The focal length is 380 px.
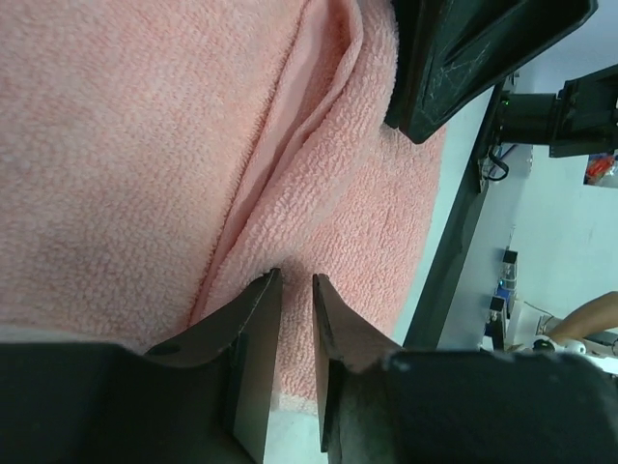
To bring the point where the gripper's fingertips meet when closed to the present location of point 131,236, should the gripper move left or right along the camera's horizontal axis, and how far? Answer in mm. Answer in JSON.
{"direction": "left", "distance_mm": 47}

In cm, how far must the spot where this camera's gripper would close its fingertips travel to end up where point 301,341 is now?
4.2

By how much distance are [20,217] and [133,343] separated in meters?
0.051

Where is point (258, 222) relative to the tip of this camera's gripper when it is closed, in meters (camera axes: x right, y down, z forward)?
(-0.013, -0.022, -0.010)

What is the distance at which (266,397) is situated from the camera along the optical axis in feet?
0.361

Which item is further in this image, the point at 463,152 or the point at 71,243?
the point at 463,152

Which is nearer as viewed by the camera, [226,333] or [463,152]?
[226,333]

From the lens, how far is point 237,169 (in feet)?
0.467

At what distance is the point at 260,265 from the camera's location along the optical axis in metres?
0.139

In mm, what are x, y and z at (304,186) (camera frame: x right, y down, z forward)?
(-1, -19, 145)

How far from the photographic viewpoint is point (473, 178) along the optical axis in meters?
0.463

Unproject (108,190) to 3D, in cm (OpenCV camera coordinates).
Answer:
(-5.5, -1.3, 10.5)

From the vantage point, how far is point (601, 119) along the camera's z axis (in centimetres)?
39.4

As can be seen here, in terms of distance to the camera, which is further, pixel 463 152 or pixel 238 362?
pixel 463 152

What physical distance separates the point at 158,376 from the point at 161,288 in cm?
9.1

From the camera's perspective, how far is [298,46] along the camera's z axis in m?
0.154

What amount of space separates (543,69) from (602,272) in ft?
3.166

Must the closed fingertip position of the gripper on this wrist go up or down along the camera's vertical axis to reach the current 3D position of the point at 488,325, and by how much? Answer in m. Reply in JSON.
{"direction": "down", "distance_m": 0.193}

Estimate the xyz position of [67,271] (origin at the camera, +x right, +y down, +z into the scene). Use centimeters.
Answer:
(-6.4, 0.9, 10.0)

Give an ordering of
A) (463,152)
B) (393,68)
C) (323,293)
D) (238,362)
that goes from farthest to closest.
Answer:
(463,152), (393,68), (323,293), (238,362)

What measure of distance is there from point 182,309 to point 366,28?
0.437 ft

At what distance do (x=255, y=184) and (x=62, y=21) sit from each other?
0.078m

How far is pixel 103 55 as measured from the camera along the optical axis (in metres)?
0.096

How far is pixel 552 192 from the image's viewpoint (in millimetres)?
1406

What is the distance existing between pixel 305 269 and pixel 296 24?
0.103 meters

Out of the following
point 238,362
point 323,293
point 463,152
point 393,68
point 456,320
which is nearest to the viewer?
point 238,362

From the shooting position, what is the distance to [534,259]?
4.637 feet
